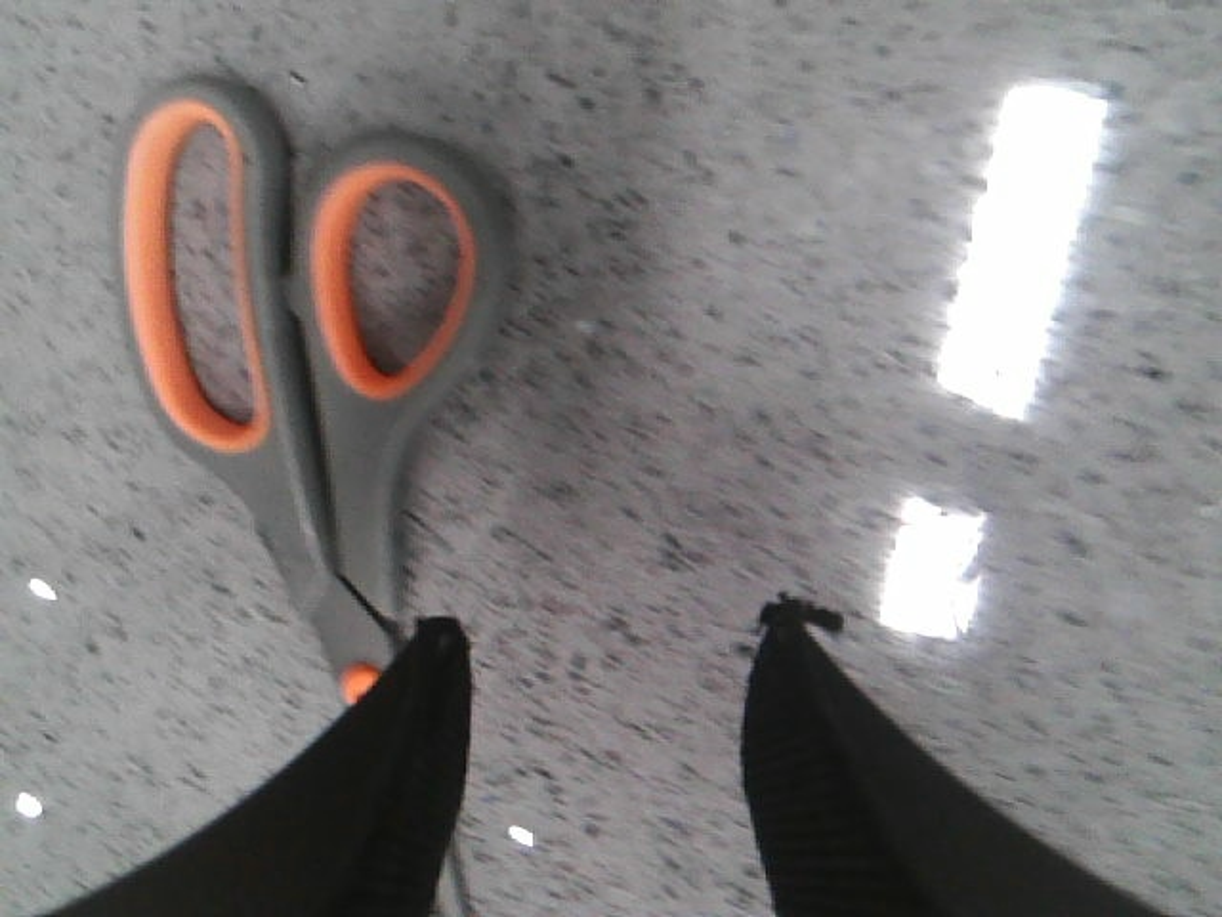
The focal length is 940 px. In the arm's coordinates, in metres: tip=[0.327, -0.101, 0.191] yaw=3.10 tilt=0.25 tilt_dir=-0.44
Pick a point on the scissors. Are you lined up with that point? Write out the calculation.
Scissors: pixel (316, 459)
Where the gripper would land: (684, 505)
Gap right in the picture ~ -0.073 m
Gap up in the picture ~ 0.004 m
Picture right, in the arm's axes = (cos(yaw), sin(yaw)) = (cos(3.10), sin(3.10)) = (-0.999, 0.042)
Picture up, in the arm's axes = (-sin(yaw), cos(yaw)) = (-0.042, -0.999)
Move = gap right * picture right + gap up * picture up = -0.073 * (-0.999, 0.042) + 0.004 * (-0.042, -0.999) = (0.073, -0.007) m
Target = tip + move = (0.327, -0.101) + (0.073, -0.007) = (0.400, -0.108) m
Distance to move = sqrt(0.073**2 + (-0.007)**2) = 0.073 m
Lined up (within 0.02 m)? 0.073 >= 0.02, so no
